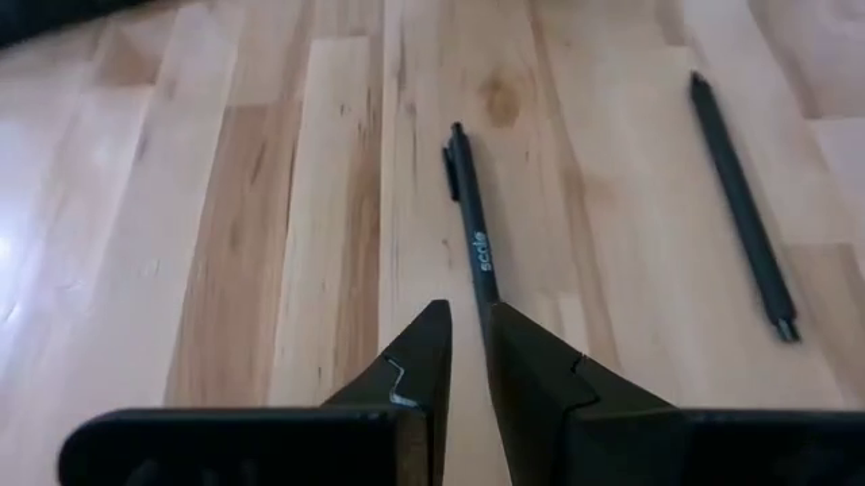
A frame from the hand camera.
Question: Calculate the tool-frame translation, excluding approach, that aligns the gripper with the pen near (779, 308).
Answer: 13.1cm right and 3.0cm down

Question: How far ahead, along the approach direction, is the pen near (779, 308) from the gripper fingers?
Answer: 6.3cm

